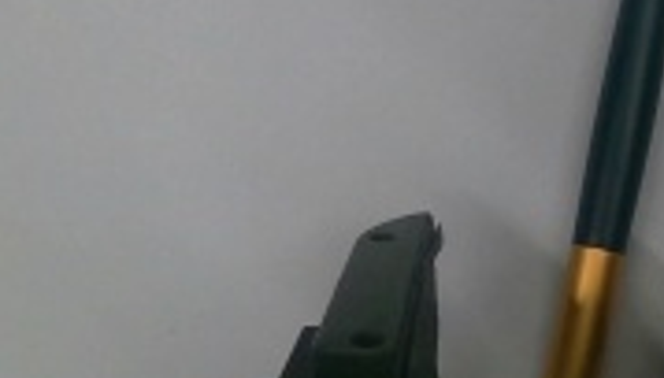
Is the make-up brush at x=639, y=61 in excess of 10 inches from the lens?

no

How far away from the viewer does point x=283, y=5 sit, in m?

0.128 meters

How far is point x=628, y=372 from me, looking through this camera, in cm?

10.9 centimeters

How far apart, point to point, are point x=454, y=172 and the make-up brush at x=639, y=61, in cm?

3.1 centimeters

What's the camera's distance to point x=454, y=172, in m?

0.119 meters

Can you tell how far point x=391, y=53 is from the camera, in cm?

12.3 centimeters

